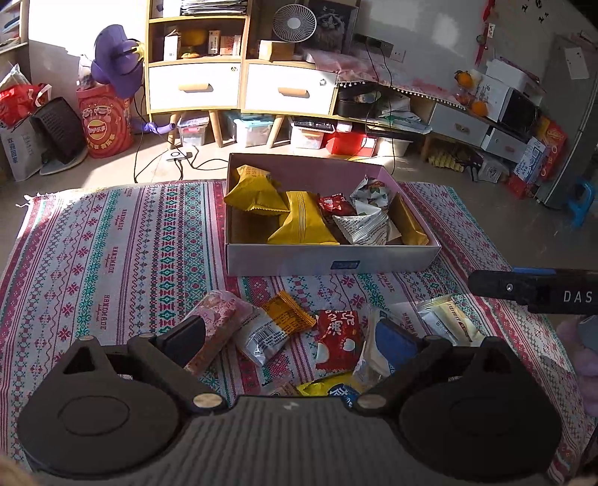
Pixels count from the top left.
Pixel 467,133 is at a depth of 47.8 inches.
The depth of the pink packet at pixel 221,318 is 8.7 inches.
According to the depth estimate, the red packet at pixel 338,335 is 8.3 inches from the camera.
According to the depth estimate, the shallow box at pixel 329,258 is 11.0 inches from the camera.
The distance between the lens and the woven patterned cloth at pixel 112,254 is 10.8 inches.
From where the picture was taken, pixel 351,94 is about 39.5 inches away.
